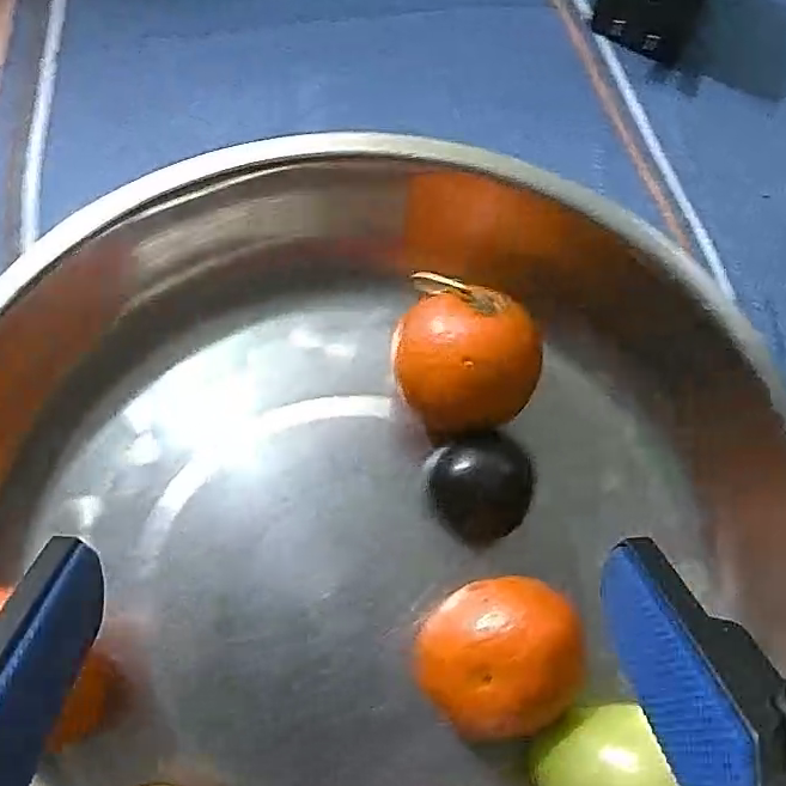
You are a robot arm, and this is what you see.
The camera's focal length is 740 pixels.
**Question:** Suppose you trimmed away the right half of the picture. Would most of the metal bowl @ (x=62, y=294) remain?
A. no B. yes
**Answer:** B. yes

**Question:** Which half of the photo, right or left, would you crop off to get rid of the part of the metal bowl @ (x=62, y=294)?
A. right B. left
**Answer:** B. left

